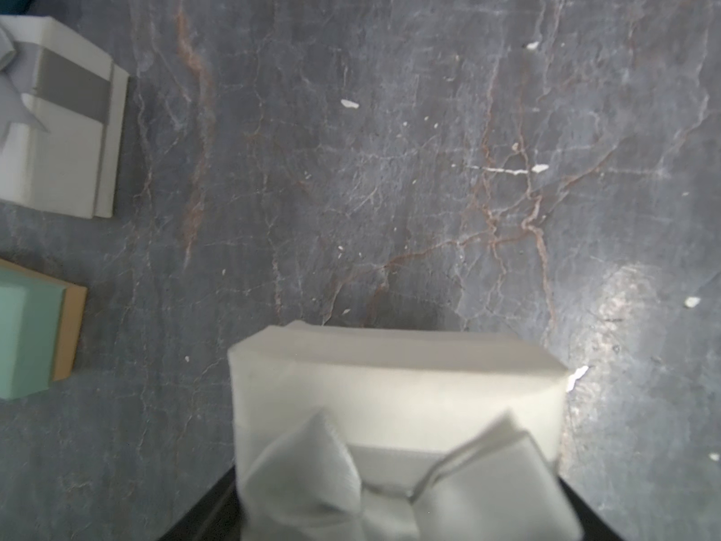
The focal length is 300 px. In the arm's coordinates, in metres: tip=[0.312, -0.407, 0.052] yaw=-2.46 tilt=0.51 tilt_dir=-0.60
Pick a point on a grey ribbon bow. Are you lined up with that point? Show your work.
Grey ribbon bow: at (490, 494)
Going straight down, the gripper lands at: (393, 443)
Gap right in the picture ≈ 0.025 m
Gap up in the picture ≈ 0.010 m, ignoring height (the point only appears below the landing spot because of the viewpoint)
Picture right, in the arm's axes = (cos(yaw), sin(yaw)) = (cos(-2.46), sin(-2.46)) = (-0.777, -0.630)
Picture up, in the arm's axes = (-sin(yaw), cos(yaw)) = (0.630, -0.777)
Move = gap right · picture right + gap up · picture up = 0.025 · (-0.777, -0.630) + 0.010 · (0.630, -0.777) = (-0.013, -0.024) m
Goal = tip + move = (0.312, -0.407) + (-0.013, -0.024) = (0.299, -0.431) m
Distance to move = √((-0.013)² + (-0.024)²) = 0.027 m
Lined up (within 0.02 m)? 0.027 ≥ 0.02, so no
